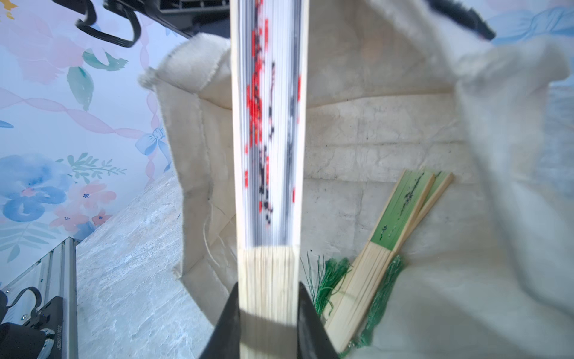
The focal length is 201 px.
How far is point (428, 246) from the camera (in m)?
0.219
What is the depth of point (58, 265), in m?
0.472
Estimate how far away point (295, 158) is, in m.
0.070
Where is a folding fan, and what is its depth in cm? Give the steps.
Position in the image: (268, 139)
Endpoints: (234, 179), (302, 179)
Size in pixels = 302 - 234 = 68 px
True size: about 2.4 cm
Depth = focal length * true size / size in pixels = 201 * 2.4 / 68 = 7.1 cm
